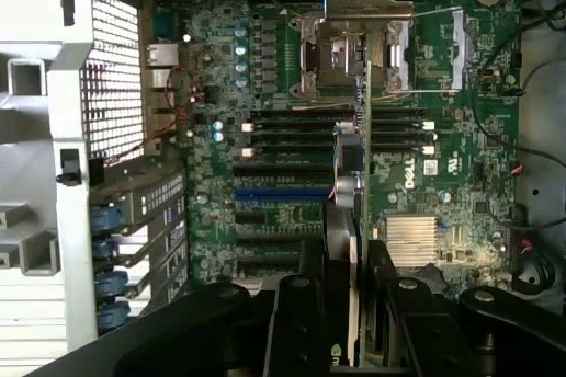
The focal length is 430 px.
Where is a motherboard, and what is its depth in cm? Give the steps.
Location: (261, 94)
Opposite edges: (166, 117), (517, 122)
Apparent size = √((517 − 166)² + (122 − 117)²) = 351 px
Real size ≈ 29.3 cm
Distance = focal length × real size / apparent size = 430 × 29.3 / 351 = 35.9 cm
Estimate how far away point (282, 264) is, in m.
0.38
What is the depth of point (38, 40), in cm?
38.0
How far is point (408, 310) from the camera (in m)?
0.10
